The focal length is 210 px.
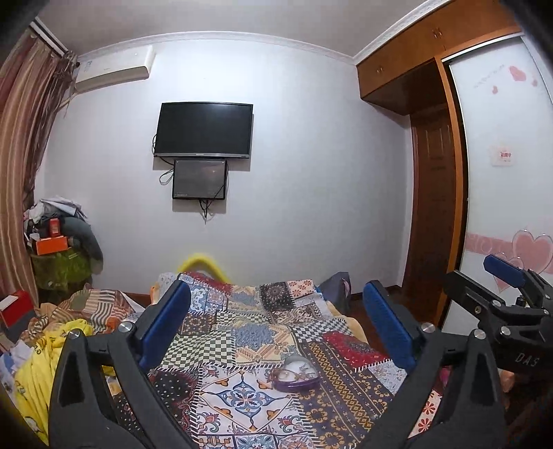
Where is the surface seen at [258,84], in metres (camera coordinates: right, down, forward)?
(-0.157, -1.157, 1.507)

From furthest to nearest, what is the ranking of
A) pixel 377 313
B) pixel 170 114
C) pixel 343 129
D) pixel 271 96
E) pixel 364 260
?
1. pixel 364 260
2. pixel 343 129
3. pixel 271 96
4. pixel 170 114
5. pixel 377 313

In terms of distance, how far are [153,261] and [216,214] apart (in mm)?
643

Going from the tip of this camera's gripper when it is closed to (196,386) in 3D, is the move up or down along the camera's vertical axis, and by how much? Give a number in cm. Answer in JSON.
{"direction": "down", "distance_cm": 30.2}

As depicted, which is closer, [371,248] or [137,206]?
[137,206]

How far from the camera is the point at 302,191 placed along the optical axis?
1697mm

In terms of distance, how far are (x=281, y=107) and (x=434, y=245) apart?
1878mm

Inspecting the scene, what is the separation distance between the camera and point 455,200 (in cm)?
139.2

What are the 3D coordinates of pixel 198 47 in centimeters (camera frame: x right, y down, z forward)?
(-70.5, -156.3, 131.9)

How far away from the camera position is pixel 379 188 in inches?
74.72

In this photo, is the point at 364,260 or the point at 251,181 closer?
the point at 251,181

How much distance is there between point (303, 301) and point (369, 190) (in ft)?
4.55

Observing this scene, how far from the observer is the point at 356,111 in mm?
1755

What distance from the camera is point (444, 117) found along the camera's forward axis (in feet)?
4.51

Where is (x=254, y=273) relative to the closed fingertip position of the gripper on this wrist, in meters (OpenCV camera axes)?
(-0.182, 0.374, 1.545)

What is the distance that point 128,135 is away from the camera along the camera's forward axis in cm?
129.0

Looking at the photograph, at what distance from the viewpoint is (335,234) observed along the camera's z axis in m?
1.82

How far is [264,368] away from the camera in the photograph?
41.7 centimetres

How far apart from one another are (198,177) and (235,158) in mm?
318

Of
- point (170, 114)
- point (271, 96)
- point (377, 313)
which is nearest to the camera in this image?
point (377, 313)

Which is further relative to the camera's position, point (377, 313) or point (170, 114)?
point (170, 114)

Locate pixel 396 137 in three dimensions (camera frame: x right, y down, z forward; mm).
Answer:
(1289, -920, 1909)

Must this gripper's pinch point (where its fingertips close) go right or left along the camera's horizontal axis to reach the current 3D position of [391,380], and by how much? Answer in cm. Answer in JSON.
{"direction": "right", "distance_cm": 25.8}

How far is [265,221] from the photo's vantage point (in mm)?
1650

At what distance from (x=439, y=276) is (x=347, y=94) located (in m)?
1.95

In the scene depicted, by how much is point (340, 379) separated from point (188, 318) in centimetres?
53.3

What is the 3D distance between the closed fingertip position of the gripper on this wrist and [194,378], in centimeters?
42.1
